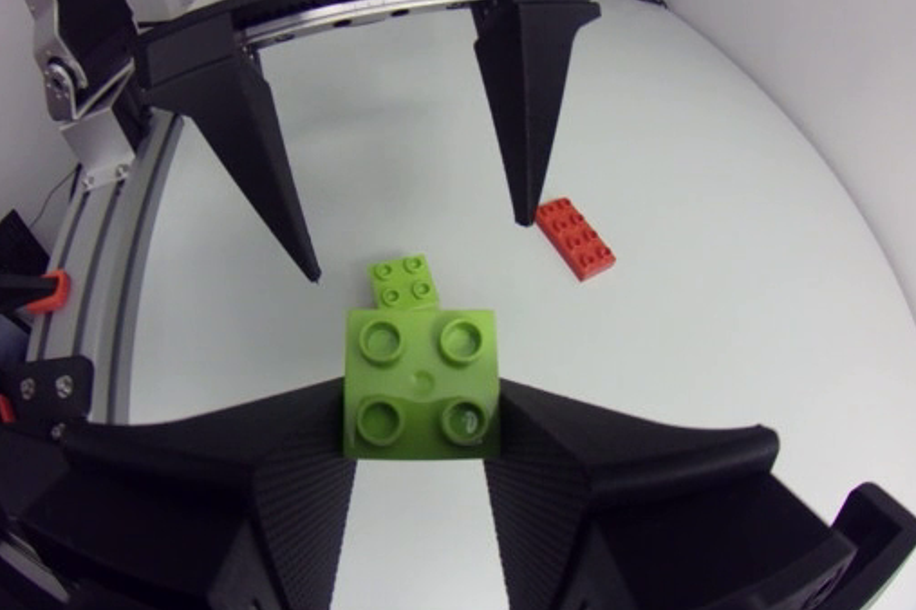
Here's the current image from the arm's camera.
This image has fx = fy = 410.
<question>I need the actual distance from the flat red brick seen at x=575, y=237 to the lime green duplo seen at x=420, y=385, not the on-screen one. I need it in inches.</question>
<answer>As the crow flies, the flat red brick to the lime green duplo is 9 in.</answer>
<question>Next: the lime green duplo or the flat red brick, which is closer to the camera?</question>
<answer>In the depth comparison of the lime green duplo and the flat red brick, the closer one is the lime green duplo.</answer>
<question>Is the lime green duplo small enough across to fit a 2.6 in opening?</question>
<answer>yes</answer>
